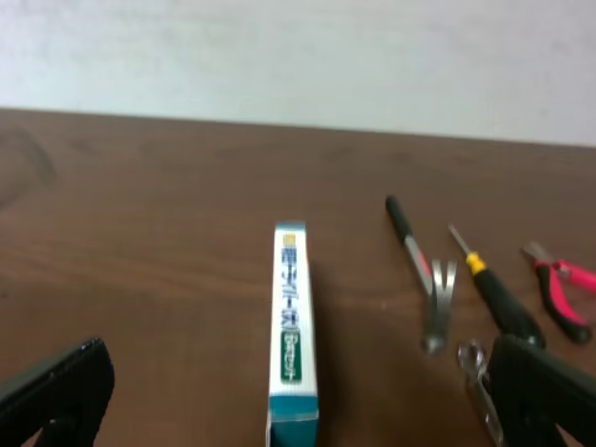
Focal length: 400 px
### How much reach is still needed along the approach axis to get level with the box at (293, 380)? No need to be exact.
about 5 cm

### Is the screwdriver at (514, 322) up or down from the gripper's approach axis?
down

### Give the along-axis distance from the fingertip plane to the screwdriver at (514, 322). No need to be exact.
about 15 cm

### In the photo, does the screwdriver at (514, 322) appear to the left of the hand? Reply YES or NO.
NO

